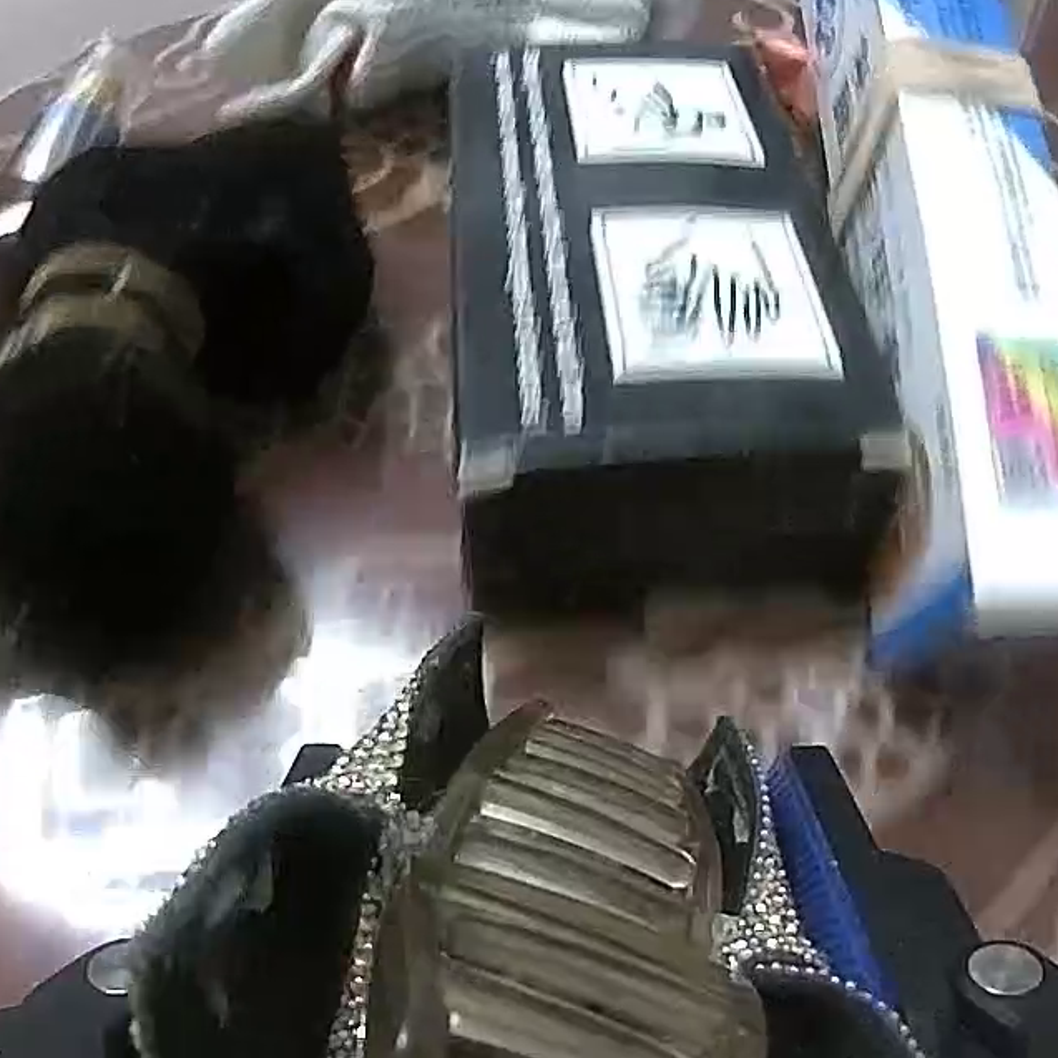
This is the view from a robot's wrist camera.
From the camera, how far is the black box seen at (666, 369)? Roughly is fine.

5 in

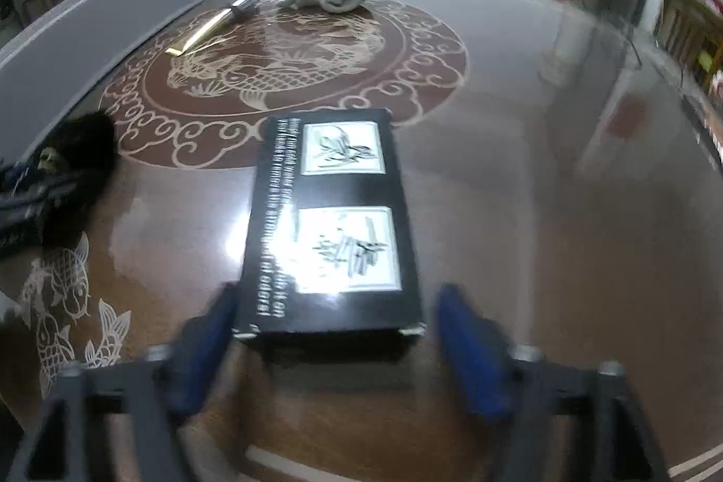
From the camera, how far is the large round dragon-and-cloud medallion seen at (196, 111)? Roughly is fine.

7 in

